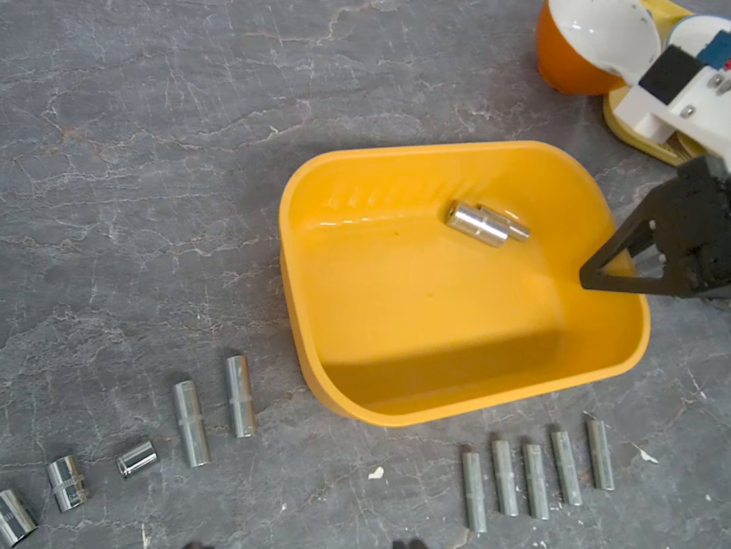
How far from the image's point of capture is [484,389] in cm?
34.4

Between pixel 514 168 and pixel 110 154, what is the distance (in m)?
0.302

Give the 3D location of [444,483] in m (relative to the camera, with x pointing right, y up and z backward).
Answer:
(0.052, -0.134, -0.310)

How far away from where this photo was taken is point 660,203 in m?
0.306

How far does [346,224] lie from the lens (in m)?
0.351

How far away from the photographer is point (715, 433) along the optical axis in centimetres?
40.9

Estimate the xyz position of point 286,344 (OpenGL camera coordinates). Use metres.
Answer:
(-0.056, -0.046, -0.305)

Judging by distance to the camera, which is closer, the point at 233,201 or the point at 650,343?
the point at 233,201

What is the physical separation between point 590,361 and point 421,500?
0.157m

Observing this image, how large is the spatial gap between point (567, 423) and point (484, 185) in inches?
7.16

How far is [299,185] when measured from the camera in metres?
0.280

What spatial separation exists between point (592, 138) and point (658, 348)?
199 millimetres

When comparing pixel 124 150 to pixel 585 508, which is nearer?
pixel 124 150

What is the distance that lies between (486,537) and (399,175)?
0.779 feet

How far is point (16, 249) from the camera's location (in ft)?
0.866

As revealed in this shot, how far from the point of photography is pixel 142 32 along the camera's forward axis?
14.05 inches

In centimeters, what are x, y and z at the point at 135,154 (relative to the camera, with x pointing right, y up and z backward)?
(-17.0, 8.2, -31.6)

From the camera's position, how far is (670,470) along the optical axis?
379mm

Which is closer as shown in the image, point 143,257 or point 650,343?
point 143,257

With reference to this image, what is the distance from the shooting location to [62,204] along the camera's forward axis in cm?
28.5

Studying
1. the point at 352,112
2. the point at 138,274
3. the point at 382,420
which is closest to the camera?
the point at 382,420

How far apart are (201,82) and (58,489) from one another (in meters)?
0.292

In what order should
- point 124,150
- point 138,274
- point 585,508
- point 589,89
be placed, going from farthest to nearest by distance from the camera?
1. point 589,89
2. point 585,508
3. point 124,150
4. point 138,274
